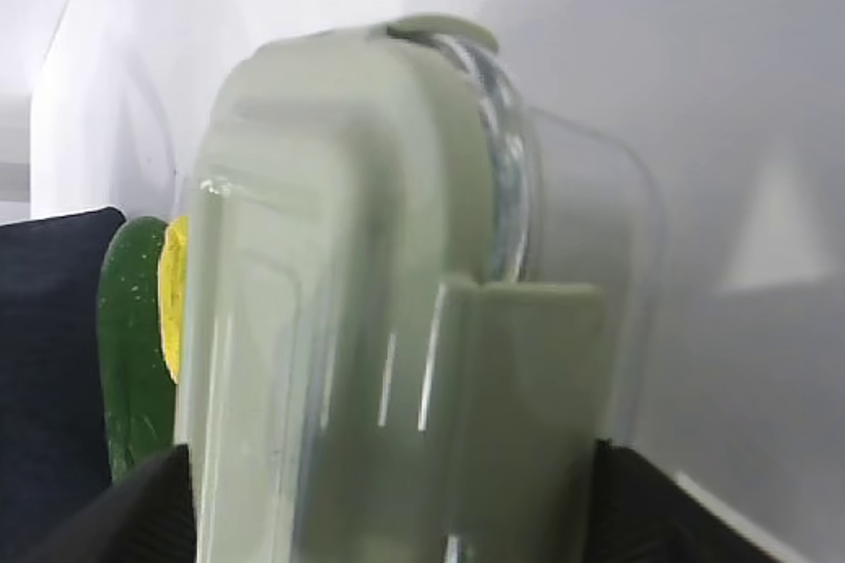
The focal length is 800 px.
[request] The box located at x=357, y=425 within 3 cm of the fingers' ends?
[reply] Yes
